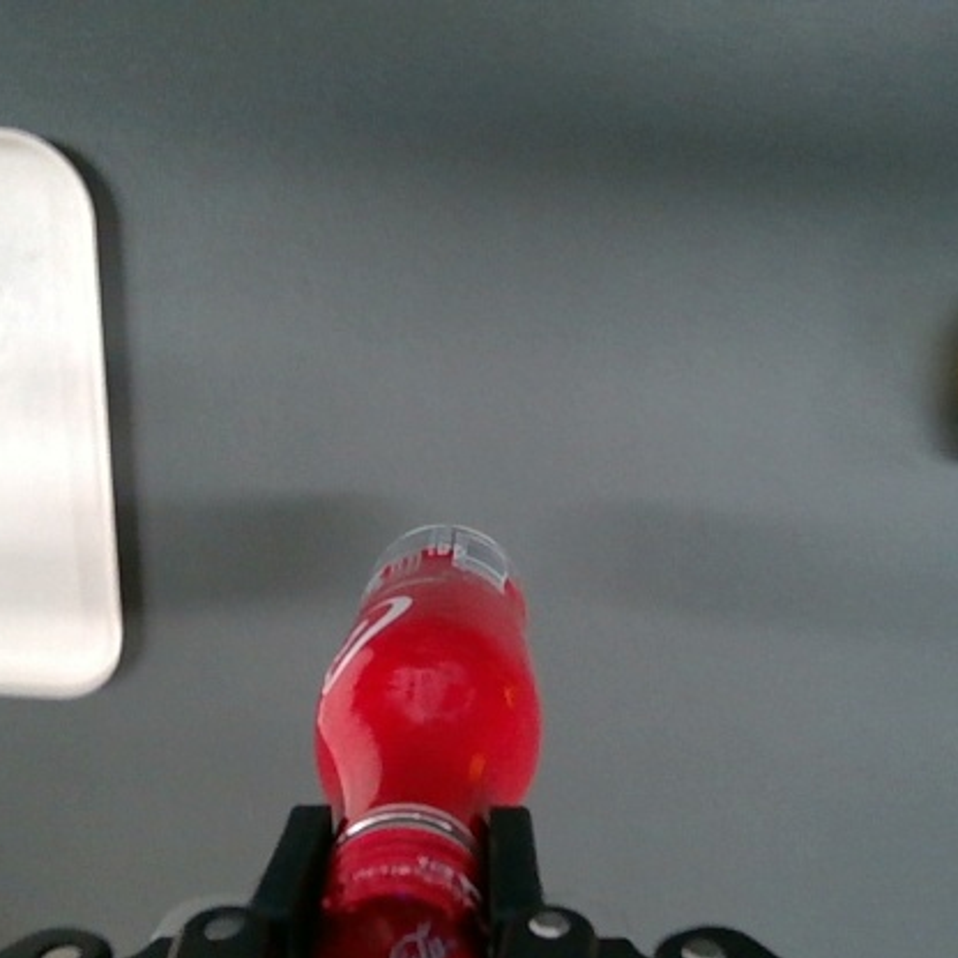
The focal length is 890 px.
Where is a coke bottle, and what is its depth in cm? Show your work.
Position in the image: (422, 689)
Endpoints: (320, 779), (530, 781)
Size in pixels = √((530 − 320)² + (781 − 779)²) = 210 px
Real size ≈ 4.1 cm
Depth = focal length × real size / size in pixels = 890 × 4.1 / 210 = 17.4 cm
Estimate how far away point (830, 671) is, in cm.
47.0
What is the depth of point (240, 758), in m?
0.480
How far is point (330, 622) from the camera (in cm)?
45.3
